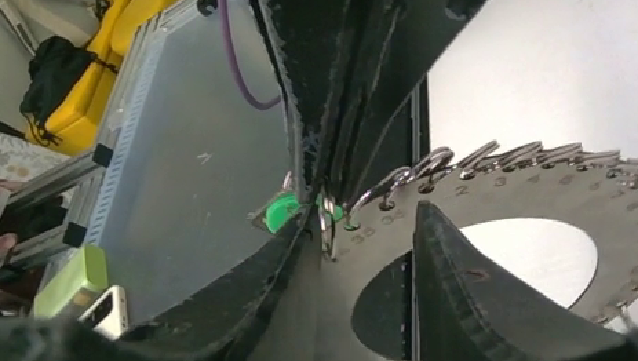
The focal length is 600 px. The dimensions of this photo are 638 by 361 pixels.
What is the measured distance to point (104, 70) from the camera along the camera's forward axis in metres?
2.446

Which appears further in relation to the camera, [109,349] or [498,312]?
[498,312]

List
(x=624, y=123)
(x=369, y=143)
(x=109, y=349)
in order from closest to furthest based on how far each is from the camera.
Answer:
(x=109, y=349) → (x=369, y=143) → (x=624, y=123)

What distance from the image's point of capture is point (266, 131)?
0.639 meters

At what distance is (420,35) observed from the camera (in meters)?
0.111

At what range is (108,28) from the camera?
8.246ft

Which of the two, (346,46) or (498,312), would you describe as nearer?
(498,312)

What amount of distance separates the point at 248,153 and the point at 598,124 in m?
0.368

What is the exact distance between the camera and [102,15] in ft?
8.671

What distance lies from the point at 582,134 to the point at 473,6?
1.033 feet

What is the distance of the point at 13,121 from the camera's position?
2572mm

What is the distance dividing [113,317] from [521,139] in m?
0.457

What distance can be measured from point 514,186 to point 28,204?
941mm

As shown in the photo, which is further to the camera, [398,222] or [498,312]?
[398,222]

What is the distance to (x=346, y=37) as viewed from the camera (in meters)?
0.110

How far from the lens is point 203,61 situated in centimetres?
82.4

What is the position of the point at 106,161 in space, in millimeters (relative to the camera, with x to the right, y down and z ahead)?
(-296, -28, 866)

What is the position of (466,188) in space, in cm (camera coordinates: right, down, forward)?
(4.1, 0.2, 16.0)

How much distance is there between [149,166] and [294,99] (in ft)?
2.256

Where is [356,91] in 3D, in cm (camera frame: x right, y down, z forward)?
(0.8, -1.9, 12.4)

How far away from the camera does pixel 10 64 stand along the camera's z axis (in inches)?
102.35

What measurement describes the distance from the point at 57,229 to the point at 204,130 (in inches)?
10.05

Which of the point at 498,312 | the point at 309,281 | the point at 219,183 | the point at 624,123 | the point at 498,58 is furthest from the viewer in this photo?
the point at 219,183
